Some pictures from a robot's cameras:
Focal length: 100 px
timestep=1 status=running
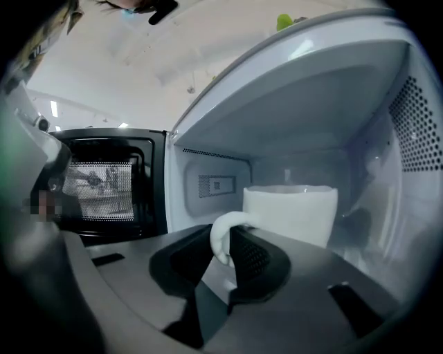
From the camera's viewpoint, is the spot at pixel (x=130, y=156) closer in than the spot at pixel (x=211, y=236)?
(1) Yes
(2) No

(2) No

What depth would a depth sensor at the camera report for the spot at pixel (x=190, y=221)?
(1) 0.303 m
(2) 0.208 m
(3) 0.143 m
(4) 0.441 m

(2) 0.208 m

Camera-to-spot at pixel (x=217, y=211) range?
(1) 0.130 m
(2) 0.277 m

(2) 0.277 m

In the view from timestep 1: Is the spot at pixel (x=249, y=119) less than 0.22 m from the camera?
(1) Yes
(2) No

(1) Yes

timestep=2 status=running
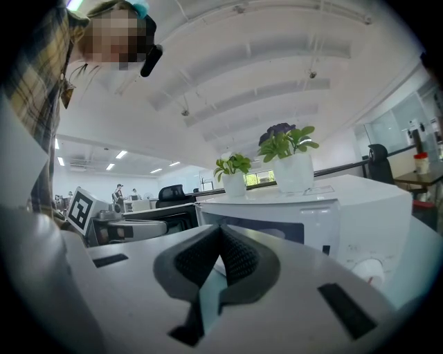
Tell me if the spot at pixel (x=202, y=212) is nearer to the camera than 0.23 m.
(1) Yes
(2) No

(2) No

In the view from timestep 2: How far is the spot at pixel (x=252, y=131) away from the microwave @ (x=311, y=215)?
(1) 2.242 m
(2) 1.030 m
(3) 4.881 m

(3) 4.881 m

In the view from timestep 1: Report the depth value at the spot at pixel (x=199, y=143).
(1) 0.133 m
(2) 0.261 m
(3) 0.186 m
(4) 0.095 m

(3) 0.186 m

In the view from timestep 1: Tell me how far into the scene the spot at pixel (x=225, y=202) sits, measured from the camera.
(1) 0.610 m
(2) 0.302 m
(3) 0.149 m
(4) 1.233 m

(2) 0.302 m

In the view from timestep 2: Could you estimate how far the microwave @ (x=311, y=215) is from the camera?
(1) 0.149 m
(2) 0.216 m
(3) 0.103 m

(3) 0.103 m

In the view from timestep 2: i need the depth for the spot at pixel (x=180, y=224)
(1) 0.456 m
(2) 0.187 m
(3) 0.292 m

(3) 0.292 m

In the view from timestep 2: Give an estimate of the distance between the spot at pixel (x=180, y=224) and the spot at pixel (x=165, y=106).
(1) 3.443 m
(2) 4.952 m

(1) 3.443 m

